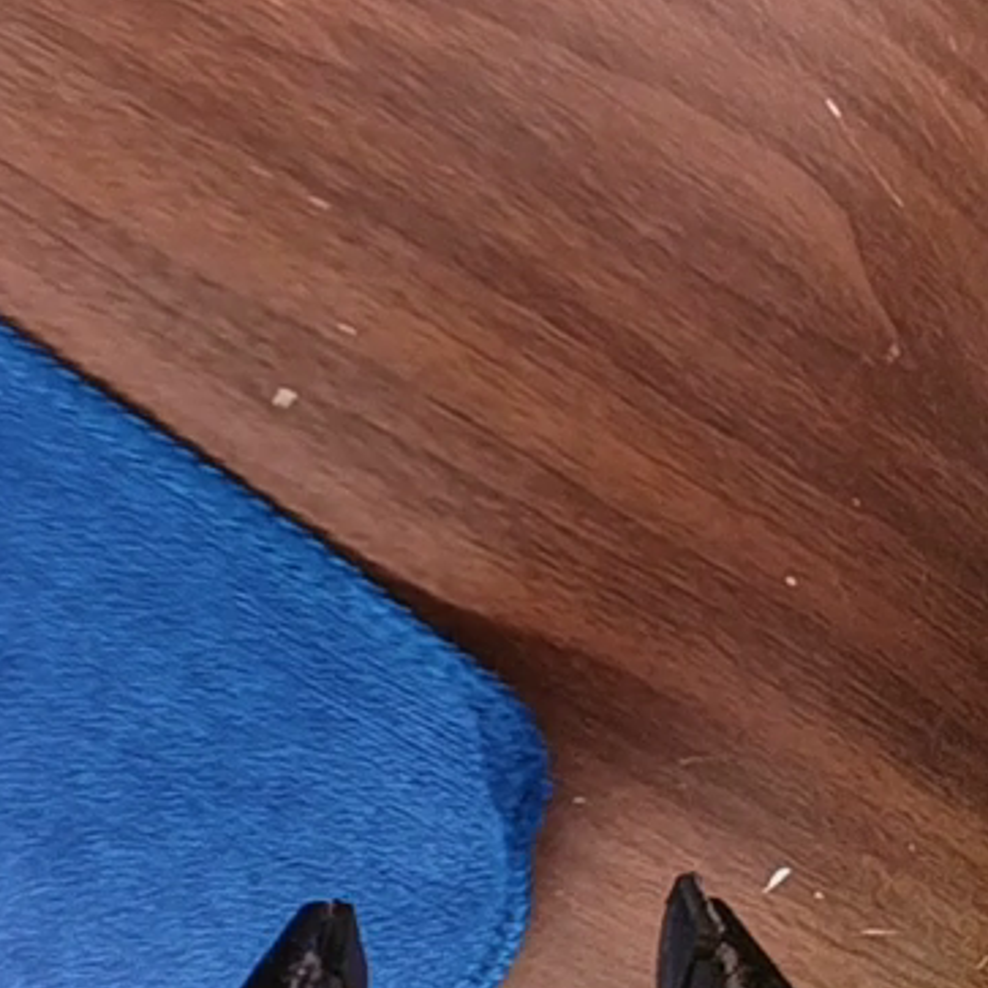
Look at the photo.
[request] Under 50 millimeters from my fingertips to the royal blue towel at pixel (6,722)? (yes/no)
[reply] no
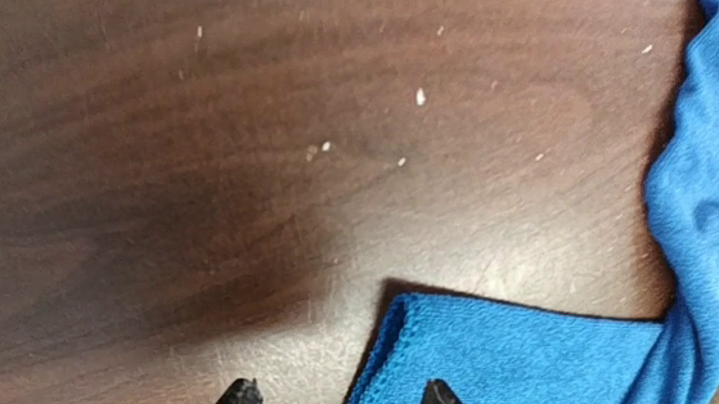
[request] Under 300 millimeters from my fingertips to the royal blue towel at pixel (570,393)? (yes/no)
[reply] yes
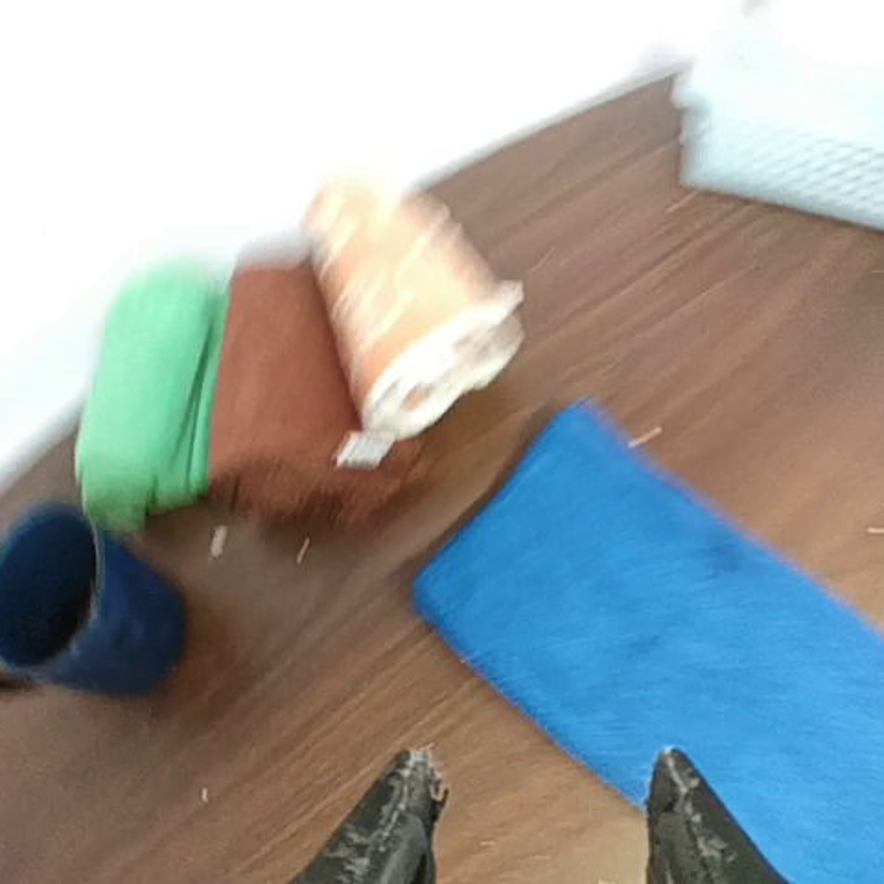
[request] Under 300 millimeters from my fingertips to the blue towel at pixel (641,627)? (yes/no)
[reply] yes
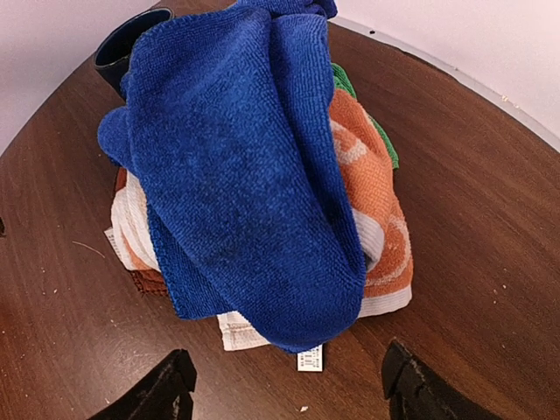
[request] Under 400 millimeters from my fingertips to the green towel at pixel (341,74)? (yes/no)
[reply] yes
